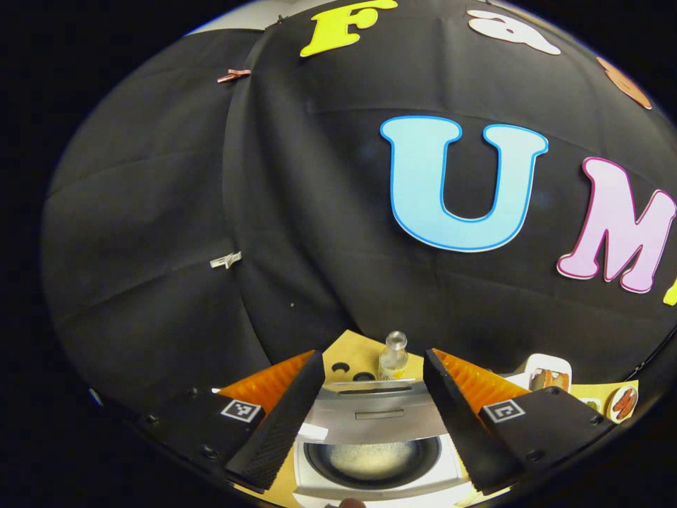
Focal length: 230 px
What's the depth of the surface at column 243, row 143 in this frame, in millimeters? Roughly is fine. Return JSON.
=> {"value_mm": 546}
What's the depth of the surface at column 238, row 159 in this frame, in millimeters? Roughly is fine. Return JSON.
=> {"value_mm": 568}
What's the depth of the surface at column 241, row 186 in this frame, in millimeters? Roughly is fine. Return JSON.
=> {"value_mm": 603}
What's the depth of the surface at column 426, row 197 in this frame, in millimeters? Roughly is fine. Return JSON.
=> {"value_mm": 402}
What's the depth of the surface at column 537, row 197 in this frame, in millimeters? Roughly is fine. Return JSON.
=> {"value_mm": 280}
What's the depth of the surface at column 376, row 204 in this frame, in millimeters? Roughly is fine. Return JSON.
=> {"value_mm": 462}
